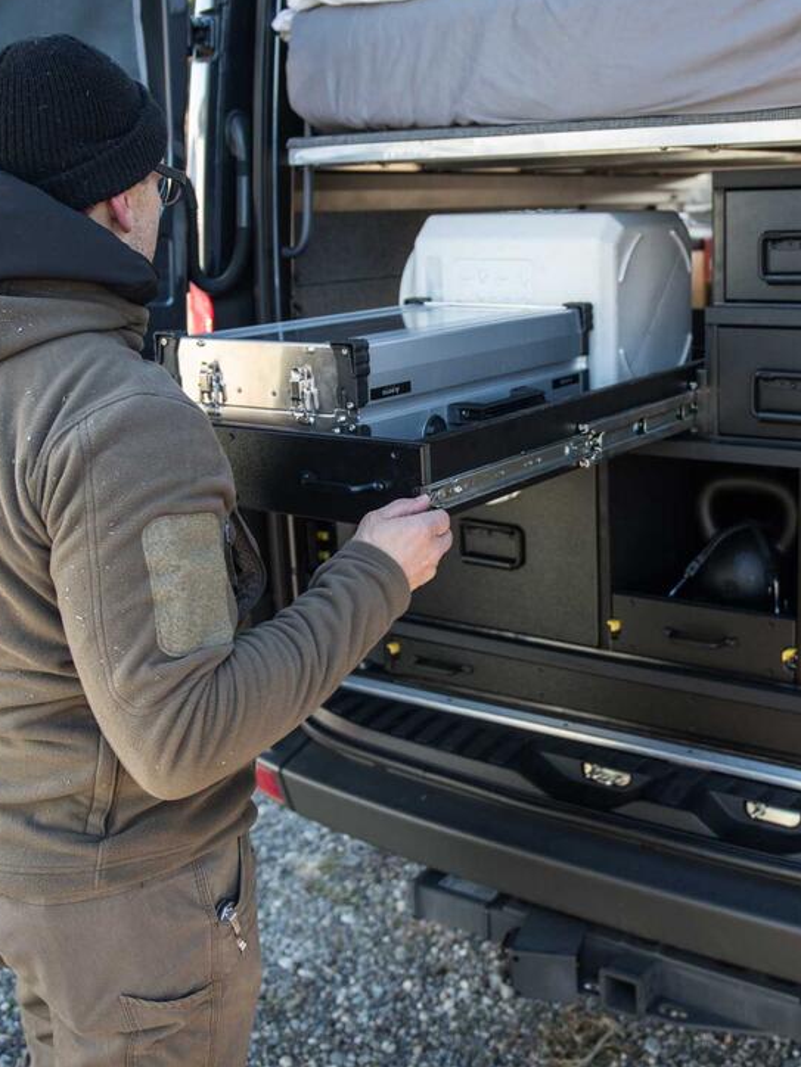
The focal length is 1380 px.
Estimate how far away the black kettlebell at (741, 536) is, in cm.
268.9
